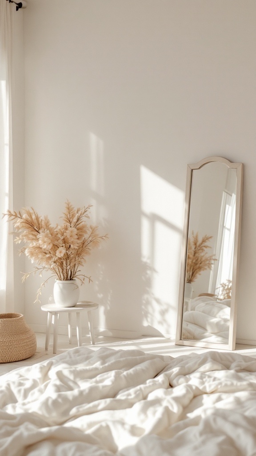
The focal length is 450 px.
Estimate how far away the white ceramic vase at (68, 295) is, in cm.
409.0
